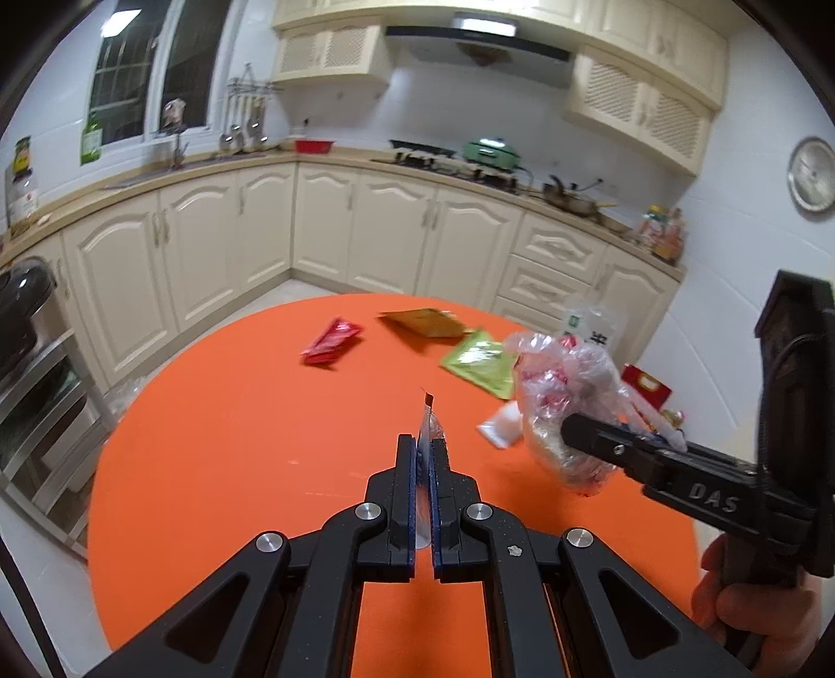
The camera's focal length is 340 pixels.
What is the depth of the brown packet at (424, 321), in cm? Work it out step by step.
Physical span ≈ 13.0 cm
Opposite edges: (386, 311), (468, 333)
Apparent span = √((468 − 386)² + (333 − 311)²) = 85 px
Depth = focal length × physical span / apparent span = 340 × 13.0 / 85 = 52.0 cm
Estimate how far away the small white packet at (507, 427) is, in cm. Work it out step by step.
Physical span ≈ 4.1 cm
Opposite edges: (495, 413), (517, 440)
Apparent span = √((517 − 495)² + (440 − 413)²) = 35 px
Depth = focal length × physical span / apparent span = 340 × 4.1 / 35 = 39.8 cm
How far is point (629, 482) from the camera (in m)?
0.351
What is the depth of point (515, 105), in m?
1.501
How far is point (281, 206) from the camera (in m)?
1.628
